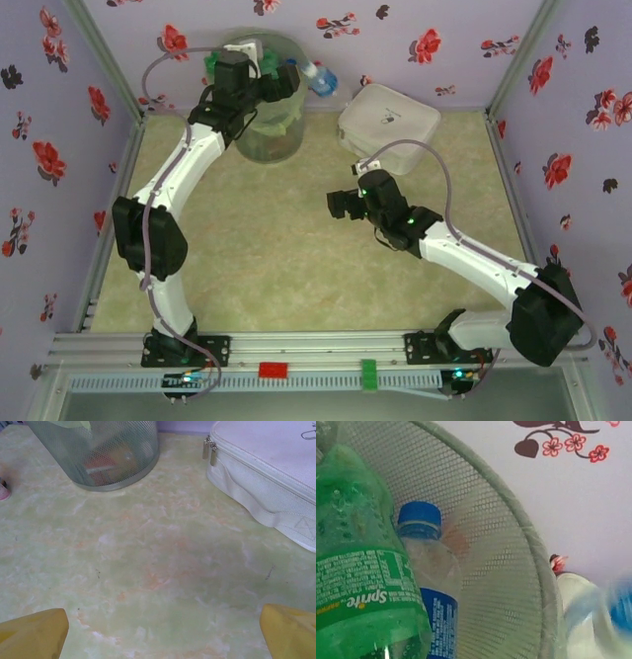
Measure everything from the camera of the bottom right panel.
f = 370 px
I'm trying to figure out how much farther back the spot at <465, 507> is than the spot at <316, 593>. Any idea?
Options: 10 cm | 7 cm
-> 10 cm
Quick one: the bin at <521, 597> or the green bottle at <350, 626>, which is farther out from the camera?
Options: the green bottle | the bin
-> the bin
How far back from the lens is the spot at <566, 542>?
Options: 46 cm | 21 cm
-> 46 cm
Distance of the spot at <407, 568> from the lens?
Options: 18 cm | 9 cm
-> 18 cm
